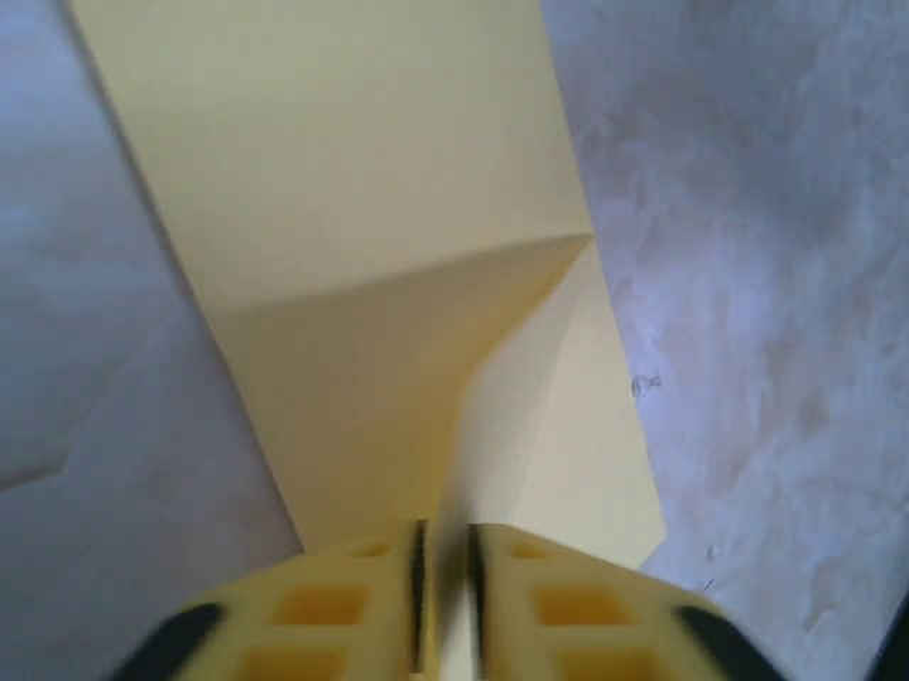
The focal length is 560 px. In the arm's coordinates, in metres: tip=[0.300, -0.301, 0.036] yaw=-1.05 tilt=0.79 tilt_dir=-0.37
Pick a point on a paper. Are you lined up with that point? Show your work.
Paper: pixel (358, 162)
Going straight down, the gripper lands at: (384, 519)
Offset right in the image ≈ -0.007 m
Offset up in the image ≈ 0.068 m
Image right, in the arm's axes = (cos(yaw), sin(yaw)) = (cos(-1.05), sin(-1.05)) = (0.498, -0.867)
Image up, in the arm's axes = (-sin(yaw), cos(yaw)) = (0.867, 0.498)
Move = offset right × image right + offset up × image up = -0.007 × (0.498, -0.867) + 0.068 × (0.867, 0.498) = (0.055, 0.040) m
Target = tip + move = (0.300, -0.301) + (0.055, 0.040) = (0.355, -0.261) m
Distance to move = √(0.055² + 0.040²) = 0.068 m
Lined up (within 0.02 m)? 0.068 ≥ 0.02, so no
